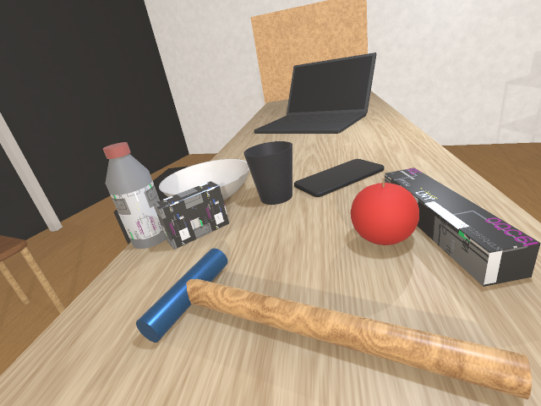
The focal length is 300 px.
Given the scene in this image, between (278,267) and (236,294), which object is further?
(278,267)

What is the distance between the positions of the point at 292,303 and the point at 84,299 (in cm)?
25.1

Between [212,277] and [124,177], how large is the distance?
7.10 inches

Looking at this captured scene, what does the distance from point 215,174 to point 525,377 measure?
0.53m

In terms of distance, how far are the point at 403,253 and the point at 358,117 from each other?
2.174ft

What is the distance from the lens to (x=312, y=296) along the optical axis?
0.29m

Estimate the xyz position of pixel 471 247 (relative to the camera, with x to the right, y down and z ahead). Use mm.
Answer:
(181, 40, 269)

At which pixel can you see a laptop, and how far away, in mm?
[326, 96], 1024 mm

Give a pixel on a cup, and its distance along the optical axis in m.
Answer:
(271, 171), 0.449 m

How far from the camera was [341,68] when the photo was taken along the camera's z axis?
39.34 inches

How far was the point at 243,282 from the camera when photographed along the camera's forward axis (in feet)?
1.06

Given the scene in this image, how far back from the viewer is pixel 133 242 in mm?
426

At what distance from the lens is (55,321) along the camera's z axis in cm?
31.8

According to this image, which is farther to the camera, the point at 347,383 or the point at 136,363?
the point at 136,363

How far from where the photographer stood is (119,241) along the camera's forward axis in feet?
7.18

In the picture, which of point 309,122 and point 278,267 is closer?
point 278,267

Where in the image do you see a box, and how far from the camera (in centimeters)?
(469, 231), 27.6 centimeters

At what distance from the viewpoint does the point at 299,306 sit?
24.6cm

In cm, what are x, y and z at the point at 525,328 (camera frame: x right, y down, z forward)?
(19.0, 9.4, 22.3)

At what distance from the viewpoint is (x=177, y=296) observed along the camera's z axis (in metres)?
0.28

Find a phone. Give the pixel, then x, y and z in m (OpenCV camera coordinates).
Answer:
[338,177], at (0.118, -0.045, 0.518)
